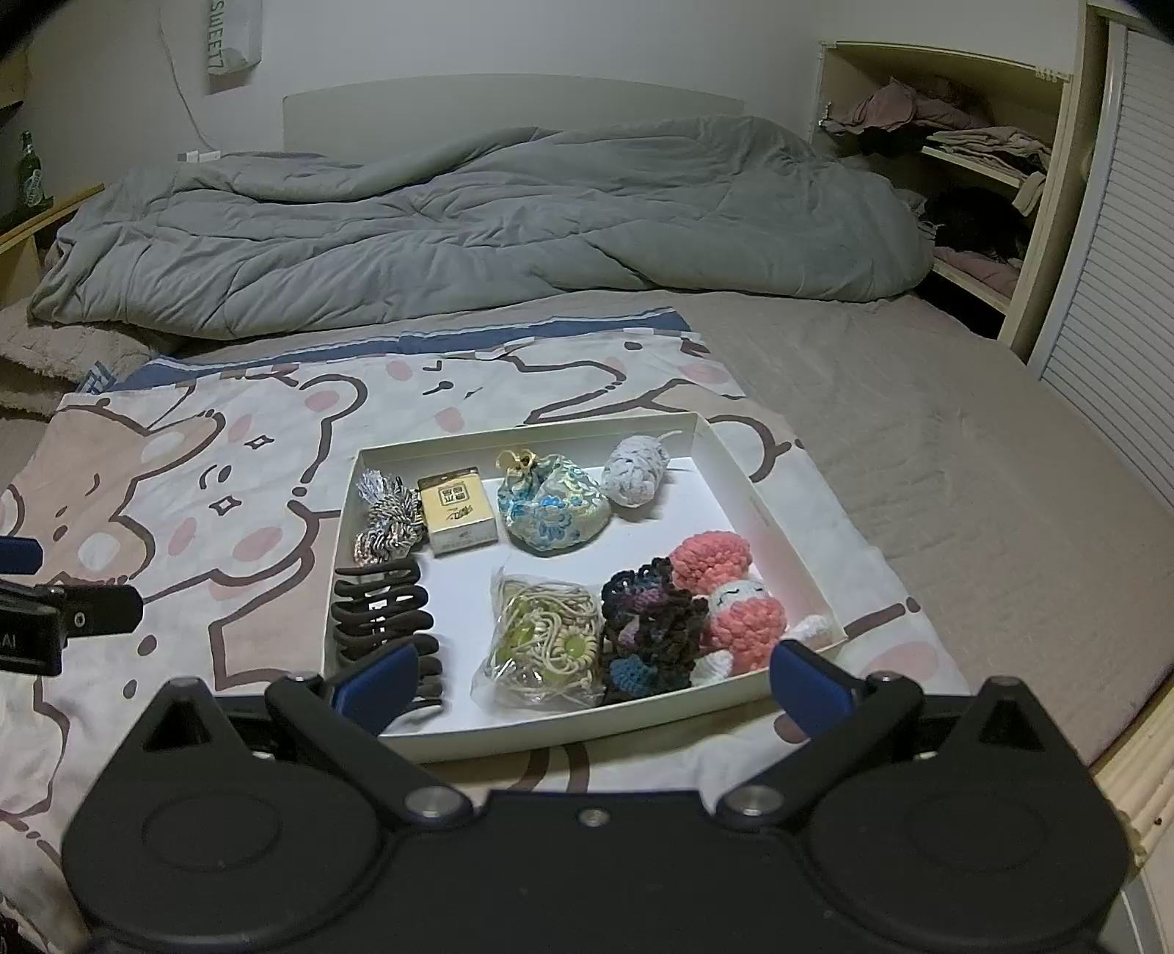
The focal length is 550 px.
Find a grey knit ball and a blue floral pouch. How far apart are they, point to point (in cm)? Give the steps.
Grey knit ball: pixel (635, 470), depth ≈ 44.3 cm
Blue floral pouch: pixel (550, 514), depth ≈ 41.6 cm
Offset across the image ≈ 7.5 cm
Depth offset = 44.3 − 41.6 = 2.7 cm
Distance = √(offset across the image² + depth offset²) = √(7.5² + 2.7²) = 8.0 cm
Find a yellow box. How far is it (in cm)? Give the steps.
Pixel: (455, 510)
Edges: (425, 518), (489, 504)
Size in pixels = √((489 − 425)² + (518 − 504)²) = 66 px
Physical size ≈ 5.3 cm
Distance = focal length × physical size / size in pixels = 550 × 5.3 / 66 = 44.2 cm
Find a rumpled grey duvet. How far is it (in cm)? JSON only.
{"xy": [477, 220], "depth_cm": 84.8}
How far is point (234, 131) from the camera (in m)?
0.857
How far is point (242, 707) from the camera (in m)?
0.074
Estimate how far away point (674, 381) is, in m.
0.618
